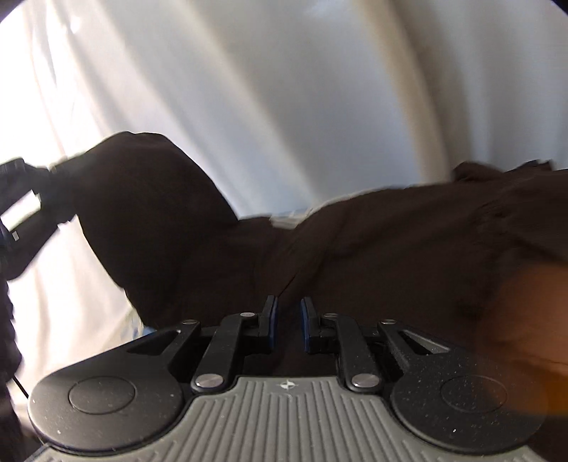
[request] What's the front-to-back distance from the surface at (x=266, y=76) to the surface at (x=73, y=312), relative to the camera?
[reply] 16cm
[request] What's the front-to-back distance from the surface at (x=243, y=436) to the surface at (x=106, y=310), relative to the camera?
[reply] 53cm
[request] What's the front-to-back distance from the surface at (x=423, y=390) to the surface at (x=110, y=298), relative to the camera?
[reply] 54cm
[request] In this picture, how far from the camera is the surface at (x=396, y=437)?
[reply] 4cm
